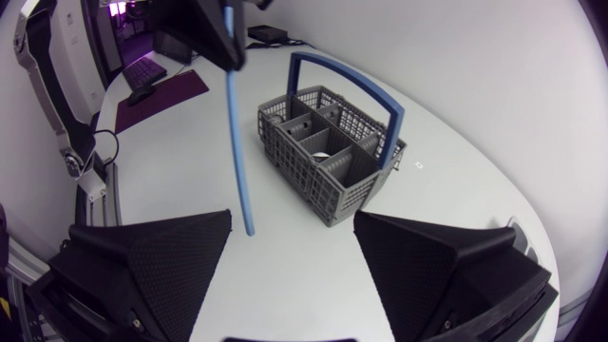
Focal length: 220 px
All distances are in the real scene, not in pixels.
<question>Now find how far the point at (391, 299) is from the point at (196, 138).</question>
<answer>approx. 513 mm</answer>
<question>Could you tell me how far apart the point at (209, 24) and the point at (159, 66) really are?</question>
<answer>approx. 961 mm</answer>
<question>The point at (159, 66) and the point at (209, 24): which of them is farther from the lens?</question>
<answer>the point at (159, 66)</answer>
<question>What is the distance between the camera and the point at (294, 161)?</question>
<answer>approx. 334 mm</answer>
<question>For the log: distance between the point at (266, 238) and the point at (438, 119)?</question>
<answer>approx. 625 mm</answer>
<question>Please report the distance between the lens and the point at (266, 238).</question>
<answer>approx. 327 mm</answer>
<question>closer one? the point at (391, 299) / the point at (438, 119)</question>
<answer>the point at (391, 299)</answer>
